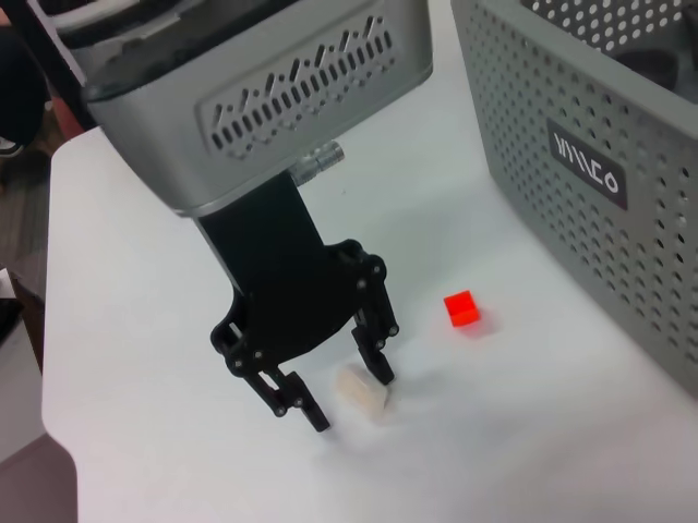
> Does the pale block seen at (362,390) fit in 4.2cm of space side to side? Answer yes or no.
yes
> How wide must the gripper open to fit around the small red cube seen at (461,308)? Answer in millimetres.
To grasp the small red cube seen at (461,308), the gripper must open about 16mm.
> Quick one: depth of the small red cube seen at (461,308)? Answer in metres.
The camera sees the small red cube seen at (461,308) at a depth of 0.371m.
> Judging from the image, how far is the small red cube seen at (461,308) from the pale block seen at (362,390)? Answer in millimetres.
The Euclidean distance from the small red cube seen at (461,308) to the pale block seen at (362,390) measures 72mm.
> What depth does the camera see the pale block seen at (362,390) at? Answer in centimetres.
The pale block seen at (362,390) has a depth from the camera of 36.6cm.
